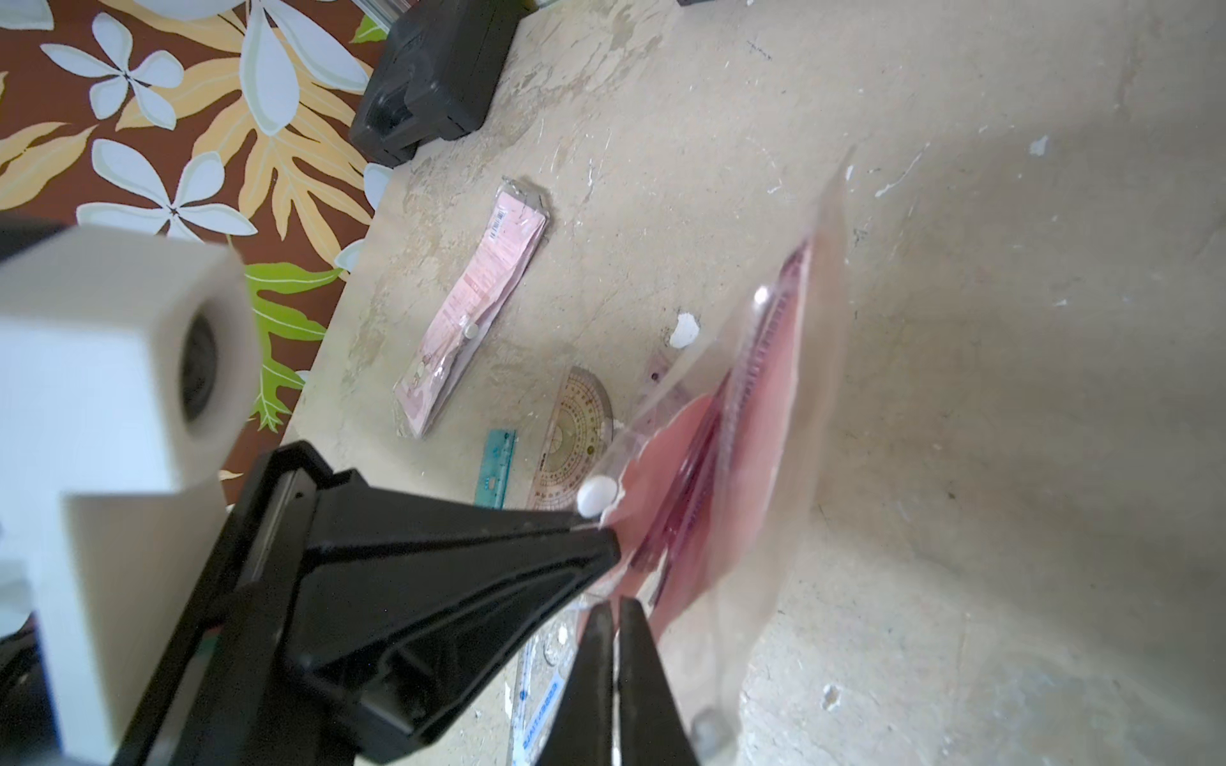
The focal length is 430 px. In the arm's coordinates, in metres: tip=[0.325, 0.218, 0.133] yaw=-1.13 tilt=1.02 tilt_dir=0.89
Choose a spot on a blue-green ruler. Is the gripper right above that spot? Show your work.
Blue-green ruler: at (500, 442)
Spot straight below the gripper: (770, 607)
Gap right in the image ≈ -0.187 m
Gap up in the image ≈ 0.097 m
Image right, in the arm's axes = (cos(yaw), sin(yaw)) = (cos(-1.13), sin(-1.13)) = (0.427, -0.904)
Image up, in the arm's axes = (-sin(yaw), cos(yaw)) = (0.904, 0.427)
Move = gap right × image right + gap up × image up = -0.187 × (0.427, -0.904) + 0.097 × (0.904, 0.427) = (0.008, 0.210) m
Target = tip + move = (0.325, 0.218) + (0.008, 0.210) = (0.333, 0.428) m
Distance to move = √(0.008² + 0.210²) = 0.210 m
Lined up (within 0.02 m)? 0.210 ≥ 0.02, so no
